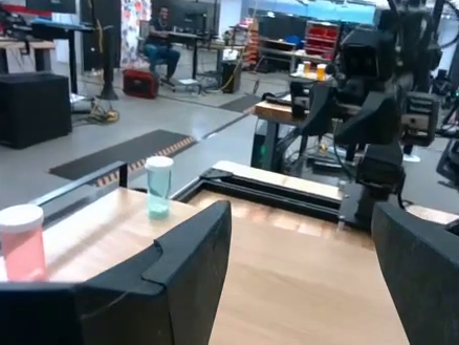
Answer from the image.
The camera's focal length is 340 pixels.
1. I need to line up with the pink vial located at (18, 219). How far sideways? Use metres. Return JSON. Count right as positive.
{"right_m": -0.185}
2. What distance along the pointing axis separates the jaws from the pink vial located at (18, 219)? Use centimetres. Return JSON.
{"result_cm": 10.1}
